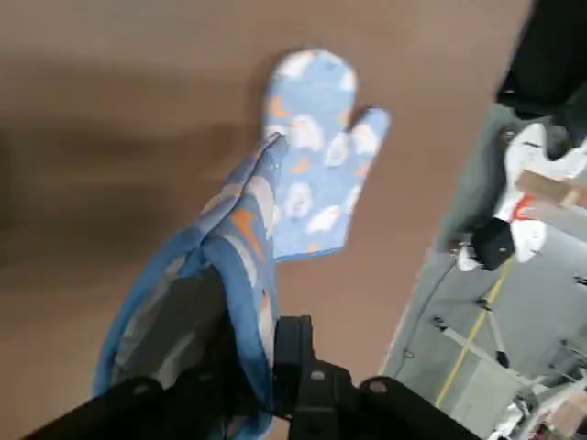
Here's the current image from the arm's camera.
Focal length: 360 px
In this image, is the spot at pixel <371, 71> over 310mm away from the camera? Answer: Yes
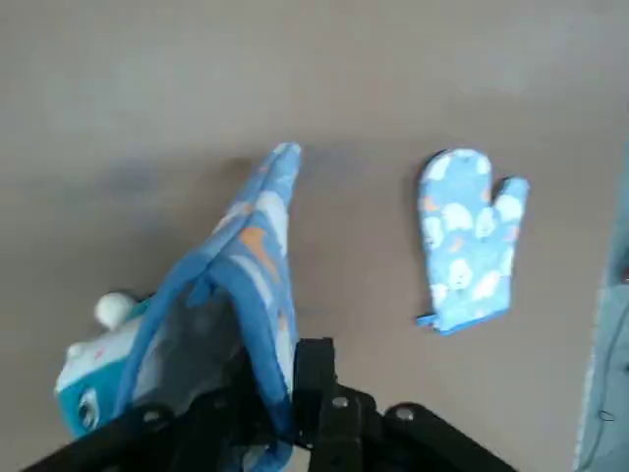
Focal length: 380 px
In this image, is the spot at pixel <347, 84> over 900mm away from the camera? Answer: No
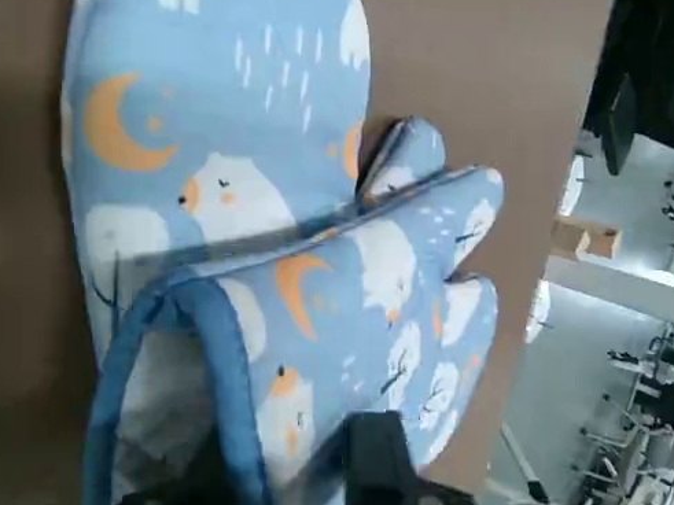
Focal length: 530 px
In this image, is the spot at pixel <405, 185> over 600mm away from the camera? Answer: No
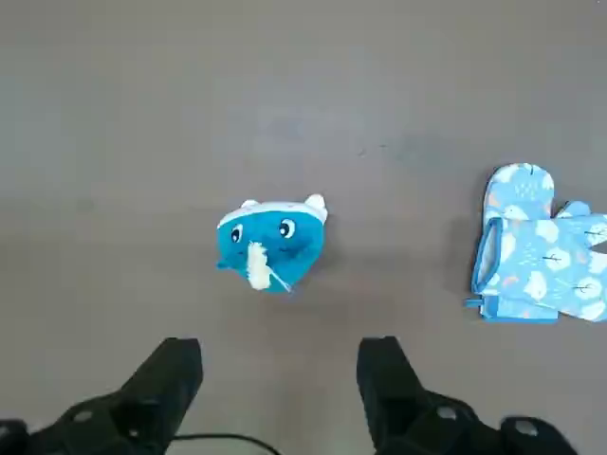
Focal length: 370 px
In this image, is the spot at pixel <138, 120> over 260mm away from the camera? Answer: Yes
